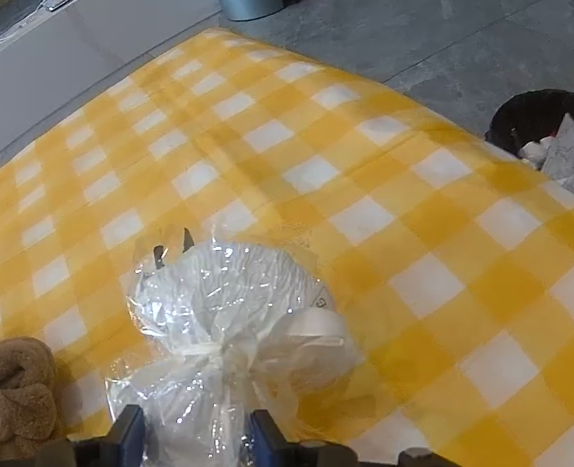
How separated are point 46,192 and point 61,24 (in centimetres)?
117.2

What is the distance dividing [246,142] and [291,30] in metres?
1.074

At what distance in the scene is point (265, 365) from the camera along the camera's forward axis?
0.461 feet

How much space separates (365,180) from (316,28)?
110.9 cm

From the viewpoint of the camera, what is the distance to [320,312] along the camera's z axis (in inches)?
6.09

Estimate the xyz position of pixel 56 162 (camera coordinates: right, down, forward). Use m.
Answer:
(-0.189, -0.064, 0.368)

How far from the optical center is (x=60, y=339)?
0.250 m

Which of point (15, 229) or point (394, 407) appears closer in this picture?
point (394, 407)

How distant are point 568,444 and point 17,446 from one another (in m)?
0.235

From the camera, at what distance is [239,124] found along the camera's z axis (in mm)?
326

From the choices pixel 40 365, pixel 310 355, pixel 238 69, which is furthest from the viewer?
pixel 238 69

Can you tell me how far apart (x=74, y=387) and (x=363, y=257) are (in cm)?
16.2

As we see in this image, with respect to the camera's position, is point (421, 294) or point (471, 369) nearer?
point (471, 369)

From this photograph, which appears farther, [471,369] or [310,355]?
[471,369]

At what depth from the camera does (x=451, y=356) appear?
18.3cm

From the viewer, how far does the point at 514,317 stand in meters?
0.185

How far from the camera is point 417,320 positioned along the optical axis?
0.651 feet

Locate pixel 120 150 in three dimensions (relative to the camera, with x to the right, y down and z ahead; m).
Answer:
(-0.124, -0.066, 0.349)

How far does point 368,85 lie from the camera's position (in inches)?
12.79

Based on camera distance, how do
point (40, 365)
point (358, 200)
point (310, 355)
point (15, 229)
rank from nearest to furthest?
1. point (310, 355)
2. point (40, 365)
3. point (358, 200)
4. point (15, 229)

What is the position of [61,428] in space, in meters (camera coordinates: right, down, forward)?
(-0.111, 0.096, 0.208)

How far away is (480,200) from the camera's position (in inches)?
9.00
